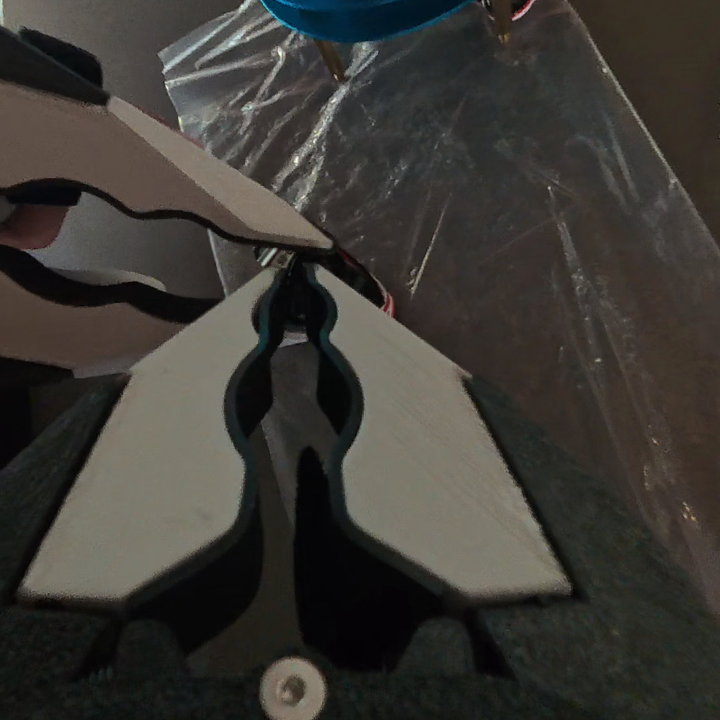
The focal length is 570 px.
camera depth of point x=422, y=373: 9.9 centimetres
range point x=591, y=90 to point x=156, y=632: 23.4 centimetres
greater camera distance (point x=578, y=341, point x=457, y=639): Point x=578, y=341
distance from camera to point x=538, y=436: 8.8 centimetres
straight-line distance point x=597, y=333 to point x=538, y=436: 13.2 centimetres
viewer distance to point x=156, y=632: 5.9 centimetres
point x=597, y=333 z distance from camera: 20.7 centimetres
